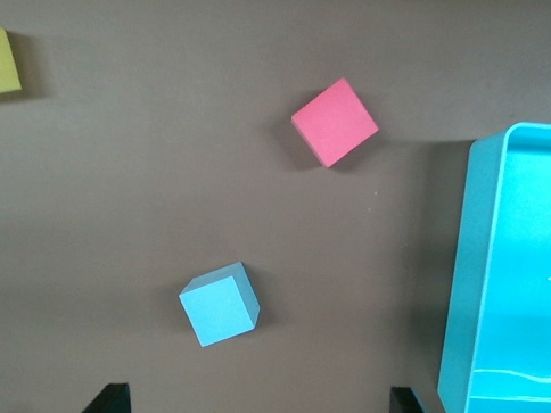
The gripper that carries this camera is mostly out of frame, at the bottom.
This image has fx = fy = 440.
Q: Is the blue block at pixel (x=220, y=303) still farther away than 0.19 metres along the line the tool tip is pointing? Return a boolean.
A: true
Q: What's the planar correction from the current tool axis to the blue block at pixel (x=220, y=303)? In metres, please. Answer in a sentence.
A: Shift 0.059 metres left and 0.038 metres down.
